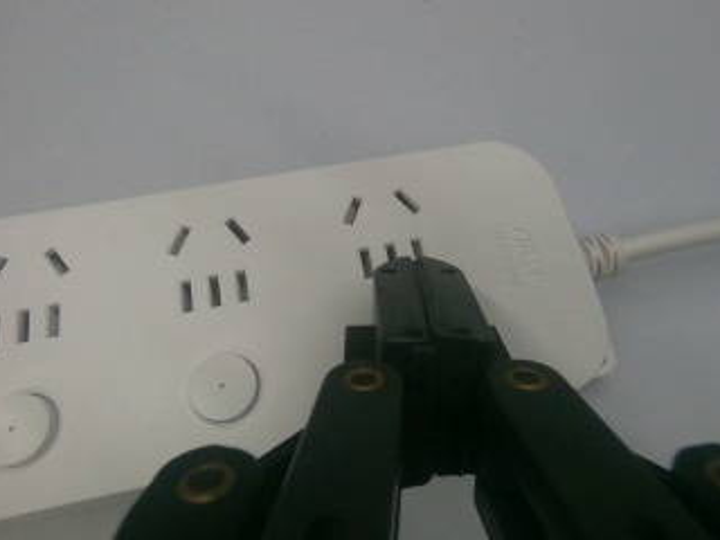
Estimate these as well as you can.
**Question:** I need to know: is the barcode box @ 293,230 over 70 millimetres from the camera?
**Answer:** Barcode box not found

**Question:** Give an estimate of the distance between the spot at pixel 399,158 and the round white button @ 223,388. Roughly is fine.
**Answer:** About 70 millimetres

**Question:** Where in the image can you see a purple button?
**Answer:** Purple button not visible

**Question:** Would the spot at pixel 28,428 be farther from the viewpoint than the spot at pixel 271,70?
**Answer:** No

